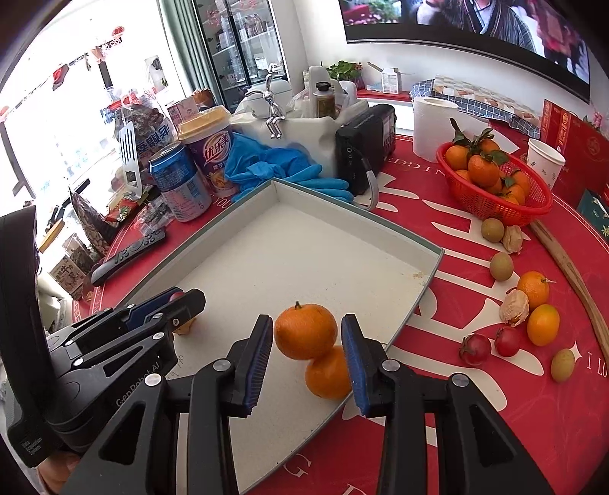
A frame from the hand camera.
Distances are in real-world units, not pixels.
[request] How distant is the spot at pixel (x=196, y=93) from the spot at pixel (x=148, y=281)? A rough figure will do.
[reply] Looks like 202 centimeters.
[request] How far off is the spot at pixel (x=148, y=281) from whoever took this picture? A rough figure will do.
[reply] I'd estimate 20 centimeters.
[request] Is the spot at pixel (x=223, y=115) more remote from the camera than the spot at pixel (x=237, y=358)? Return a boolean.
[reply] true
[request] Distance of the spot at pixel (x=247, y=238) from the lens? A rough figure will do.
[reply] Approximately 26 centimeters.
